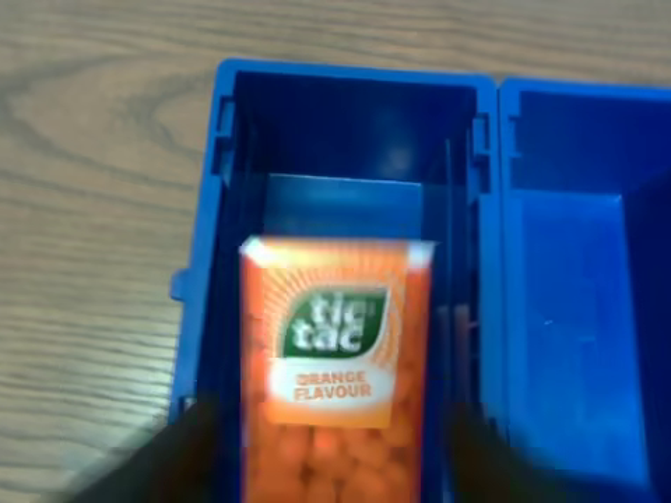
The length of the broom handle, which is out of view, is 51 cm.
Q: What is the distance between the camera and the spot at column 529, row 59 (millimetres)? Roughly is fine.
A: 260
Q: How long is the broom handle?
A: 51 cm
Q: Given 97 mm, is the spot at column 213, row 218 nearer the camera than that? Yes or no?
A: no
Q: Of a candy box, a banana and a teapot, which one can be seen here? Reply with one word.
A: Box
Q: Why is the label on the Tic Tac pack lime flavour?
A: It isn't; it says orange flavour.
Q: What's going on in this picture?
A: A pack of Tic Tacs is held over a blue plastic bin, with another blue bin beside it on a wood-grain surface.
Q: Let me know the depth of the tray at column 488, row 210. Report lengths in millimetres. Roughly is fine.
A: 148
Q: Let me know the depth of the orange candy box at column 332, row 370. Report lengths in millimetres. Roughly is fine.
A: 83
